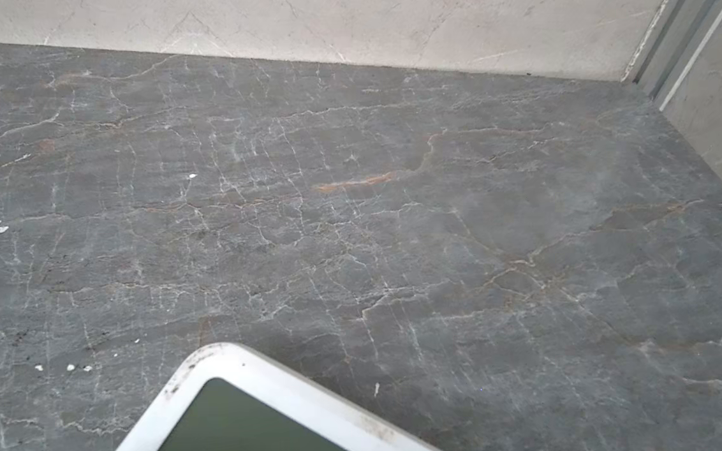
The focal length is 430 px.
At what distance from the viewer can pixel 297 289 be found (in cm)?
22.1

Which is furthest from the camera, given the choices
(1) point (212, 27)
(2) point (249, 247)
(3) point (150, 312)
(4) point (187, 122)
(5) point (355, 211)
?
(1) point (212, 27)

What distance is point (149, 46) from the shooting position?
16.31 inches

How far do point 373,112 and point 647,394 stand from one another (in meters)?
0.249

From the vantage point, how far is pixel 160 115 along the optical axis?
0.321 m

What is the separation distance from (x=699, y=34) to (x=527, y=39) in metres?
0.135

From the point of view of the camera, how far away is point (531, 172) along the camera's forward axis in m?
0.313

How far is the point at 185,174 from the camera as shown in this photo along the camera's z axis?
0.277 metres

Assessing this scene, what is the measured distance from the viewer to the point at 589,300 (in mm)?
236

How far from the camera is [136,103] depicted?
1.080ft

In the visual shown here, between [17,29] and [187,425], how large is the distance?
0.453 meters

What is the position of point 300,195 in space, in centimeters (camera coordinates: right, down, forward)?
(-4.0, -1.7, 27.3)

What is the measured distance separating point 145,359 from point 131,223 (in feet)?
0.291

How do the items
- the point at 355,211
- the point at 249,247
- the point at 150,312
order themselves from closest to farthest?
the point at 150,312 < the point at 249,247 < the point at 355,211

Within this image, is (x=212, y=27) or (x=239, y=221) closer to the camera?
(x=239, y=221)

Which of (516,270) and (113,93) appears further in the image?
(113,93)

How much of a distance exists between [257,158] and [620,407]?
24.5 centimetres

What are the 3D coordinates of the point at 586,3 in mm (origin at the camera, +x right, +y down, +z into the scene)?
(196, -179, 408)

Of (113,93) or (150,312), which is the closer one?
(150,312)

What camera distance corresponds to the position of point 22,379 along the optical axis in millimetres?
173

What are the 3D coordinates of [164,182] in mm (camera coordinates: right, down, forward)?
(-126, -25, 270)

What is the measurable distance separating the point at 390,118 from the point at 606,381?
225 mm

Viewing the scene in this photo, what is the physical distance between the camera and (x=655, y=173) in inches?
12.88
